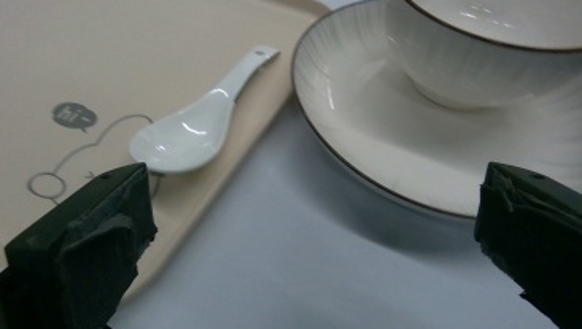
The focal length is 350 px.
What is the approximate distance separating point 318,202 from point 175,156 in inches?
3.14

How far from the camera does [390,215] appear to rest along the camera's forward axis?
0.607 ft

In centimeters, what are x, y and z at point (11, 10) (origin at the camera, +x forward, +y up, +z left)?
(27.6, 12.8, 23.1)

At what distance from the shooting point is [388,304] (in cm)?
15.9

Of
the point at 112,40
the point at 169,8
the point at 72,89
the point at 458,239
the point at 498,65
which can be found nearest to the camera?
the point at 498,65

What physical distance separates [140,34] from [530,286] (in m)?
0.284

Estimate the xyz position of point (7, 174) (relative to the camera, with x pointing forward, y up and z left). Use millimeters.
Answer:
(188, -5, 158)

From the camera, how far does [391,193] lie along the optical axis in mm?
155

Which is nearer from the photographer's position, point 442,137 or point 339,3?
point 442,137

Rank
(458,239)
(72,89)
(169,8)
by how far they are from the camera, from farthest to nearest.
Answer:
(169,8) → (72,89) → (458,239)

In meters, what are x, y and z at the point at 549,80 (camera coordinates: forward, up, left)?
(0.163, 0.040, -0.122)

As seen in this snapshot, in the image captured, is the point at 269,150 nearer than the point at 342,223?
No

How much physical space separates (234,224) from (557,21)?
0.715 feet

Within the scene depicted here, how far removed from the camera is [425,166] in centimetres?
19.5

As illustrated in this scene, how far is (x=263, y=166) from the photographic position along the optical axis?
0.200 m

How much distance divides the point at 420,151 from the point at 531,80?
0.207ft

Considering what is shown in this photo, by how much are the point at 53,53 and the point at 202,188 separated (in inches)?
6.73

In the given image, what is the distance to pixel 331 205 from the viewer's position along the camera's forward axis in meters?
0.187

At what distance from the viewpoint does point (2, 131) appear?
205 millimetres

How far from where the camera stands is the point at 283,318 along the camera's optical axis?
0.505 feet

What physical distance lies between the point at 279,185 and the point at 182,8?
0.191m

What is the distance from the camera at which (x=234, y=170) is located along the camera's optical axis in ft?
0.643

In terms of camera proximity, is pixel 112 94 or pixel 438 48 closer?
pixel 438 48
